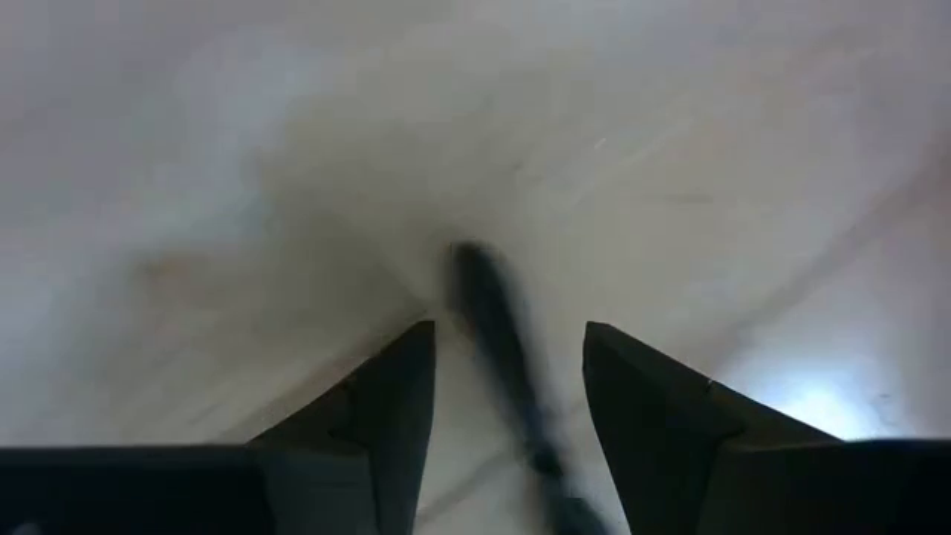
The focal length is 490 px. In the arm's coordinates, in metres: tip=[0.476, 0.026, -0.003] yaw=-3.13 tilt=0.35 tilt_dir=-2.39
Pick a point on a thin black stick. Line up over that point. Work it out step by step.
Thin black stick: at (498, 349)
Where the gripper would land: (511, 340)
Gap right in the picture ≈ -0.003 m
Gap up in the picture ≈ -0.002 m
Picture right, in the arm's axes = (cos(yaw), sin(yaw)) = (cos(-3.13), sin(-3.13)) = (-1.000, -0.012)
Picture up, in the arm's axes = (-sin(yaw), cos(yaw)) = (0.012, -1.000)
Move = gap right × picture right + gap up × picture up = -0.003 × (-1.000, -0.012) + (-0.002) × (0.012, -1.000) = (0.003, 0.002) m
Goal = tip + move = (0.476, 0.026) + (0.003, 0.002) = (0.479, 0.028) m
Length of the move = √(0.003² + 0.002²) = 0.004 m
Lined up before moving (within 0.02 m)? 0.004 < 0.02, so yes
